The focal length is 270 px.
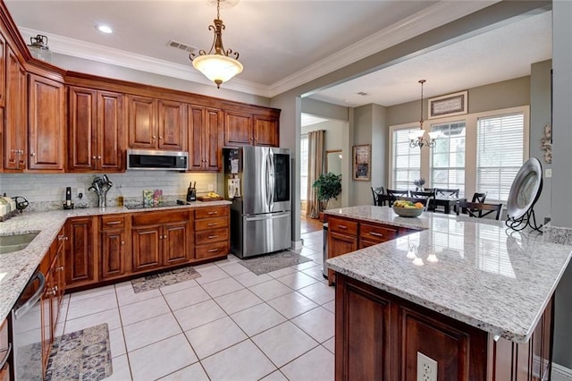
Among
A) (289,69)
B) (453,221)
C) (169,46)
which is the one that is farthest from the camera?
(289,69)

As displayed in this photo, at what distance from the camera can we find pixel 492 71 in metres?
4.66

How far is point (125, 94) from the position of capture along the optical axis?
11.8ft

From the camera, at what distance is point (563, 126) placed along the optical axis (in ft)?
5.71

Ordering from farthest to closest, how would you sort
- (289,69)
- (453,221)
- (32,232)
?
(289,69) > (453,221) > (32,232)

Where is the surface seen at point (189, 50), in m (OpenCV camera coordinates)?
(-1.32, -1.90, 3.65)

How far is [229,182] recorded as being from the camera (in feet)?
14.7

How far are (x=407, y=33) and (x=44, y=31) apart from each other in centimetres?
419

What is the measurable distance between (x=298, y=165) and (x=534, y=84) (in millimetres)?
3956

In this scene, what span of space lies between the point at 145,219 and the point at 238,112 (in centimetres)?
229

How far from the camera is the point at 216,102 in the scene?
4363 mm

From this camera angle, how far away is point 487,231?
2.10 m

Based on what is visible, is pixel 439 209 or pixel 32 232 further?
pixel 439 209

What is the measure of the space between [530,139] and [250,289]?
16.1ft

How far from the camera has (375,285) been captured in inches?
43.8

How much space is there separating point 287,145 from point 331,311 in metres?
3.06

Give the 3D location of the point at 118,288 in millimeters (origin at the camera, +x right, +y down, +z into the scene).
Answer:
(-2024, 1182, 3244)

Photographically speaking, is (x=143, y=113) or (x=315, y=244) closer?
(x=143, y=113)

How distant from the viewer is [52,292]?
79.7 inches

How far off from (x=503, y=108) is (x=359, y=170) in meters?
3.12

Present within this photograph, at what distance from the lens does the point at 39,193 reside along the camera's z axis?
3311 millimetres

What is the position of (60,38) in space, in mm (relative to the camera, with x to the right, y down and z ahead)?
(-2733, -1846, 3254)

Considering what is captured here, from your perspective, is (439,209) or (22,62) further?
(439,209)
